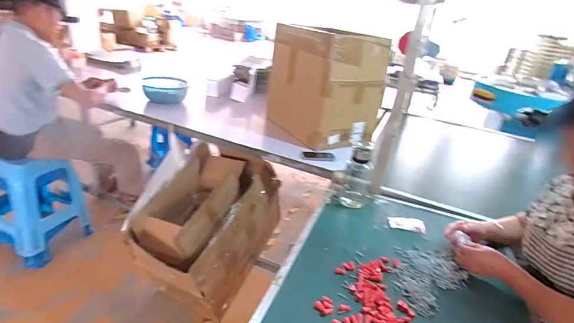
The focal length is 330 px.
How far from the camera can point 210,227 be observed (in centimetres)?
133.1

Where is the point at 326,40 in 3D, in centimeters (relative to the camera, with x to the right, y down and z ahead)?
(16.1, -49.6, 135.6)

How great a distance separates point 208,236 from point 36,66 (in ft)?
3.50

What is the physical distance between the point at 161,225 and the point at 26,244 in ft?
3.00

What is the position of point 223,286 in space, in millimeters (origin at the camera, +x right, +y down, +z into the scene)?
(-270, 529, 1393)

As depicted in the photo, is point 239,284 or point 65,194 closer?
point 239,284

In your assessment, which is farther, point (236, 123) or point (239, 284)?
point (236, 123)

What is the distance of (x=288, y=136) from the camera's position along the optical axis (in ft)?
5.57

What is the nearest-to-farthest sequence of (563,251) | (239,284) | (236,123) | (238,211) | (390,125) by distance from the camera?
(563,251) → (390,125) → (238,211) → (239,284) → (236,123)

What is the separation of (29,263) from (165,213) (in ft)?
2.84

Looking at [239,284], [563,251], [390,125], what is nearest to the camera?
[563,251]

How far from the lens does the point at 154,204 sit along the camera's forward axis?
56.61 inches

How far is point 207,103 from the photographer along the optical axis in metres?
2.28

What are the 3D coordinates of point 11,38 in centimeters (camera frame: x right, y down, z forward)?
(-117.1, -52.5, 140.1)

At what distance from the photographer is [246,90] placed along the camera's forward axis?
215.8cm

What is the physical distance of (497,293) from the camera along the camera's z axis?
835 mm

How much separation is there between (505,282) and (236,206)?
944 mm

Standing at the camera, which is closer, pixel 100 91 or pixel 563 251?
pixel 563 251

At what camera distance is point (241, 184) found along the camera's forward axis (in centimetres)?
157.5

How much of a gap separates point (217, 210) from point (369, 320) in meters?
0.90

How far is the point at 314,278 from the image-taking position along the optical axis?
2.649 ft

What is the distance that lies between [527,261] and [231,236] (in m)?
1.00

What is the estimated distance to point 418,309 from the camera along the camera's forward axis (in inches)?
30.26
